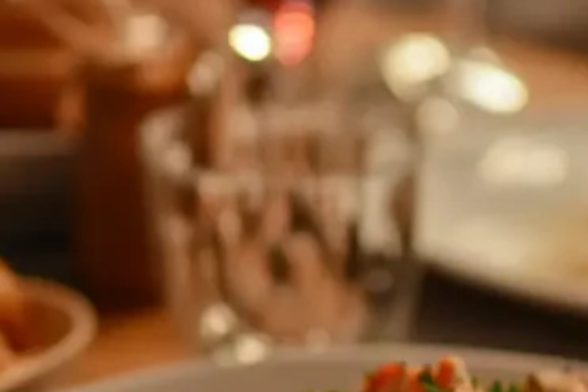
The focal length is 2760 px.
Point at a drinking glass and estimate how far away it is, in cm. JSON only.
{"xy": [282, 222], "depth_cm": 96.7}
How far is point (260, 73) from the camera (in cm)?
123.3
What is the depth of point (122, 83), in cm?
103.5
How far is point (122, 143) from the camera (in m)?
1.042
